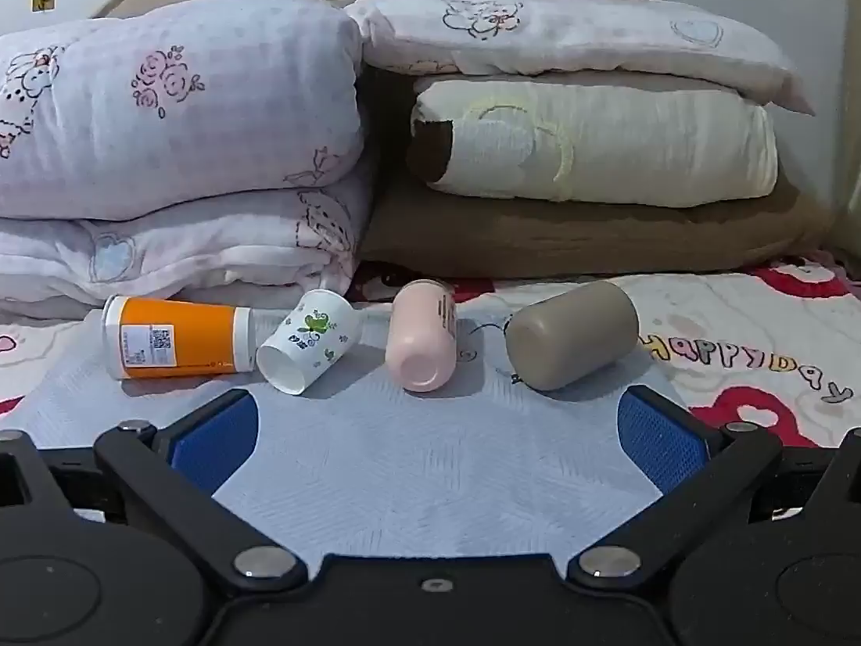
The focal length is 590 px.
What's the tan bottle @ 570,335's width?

7.2 cm

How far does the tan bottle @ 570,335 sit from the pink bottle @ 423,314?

13.0 cm

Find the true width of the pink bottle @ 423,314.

5.7 cm

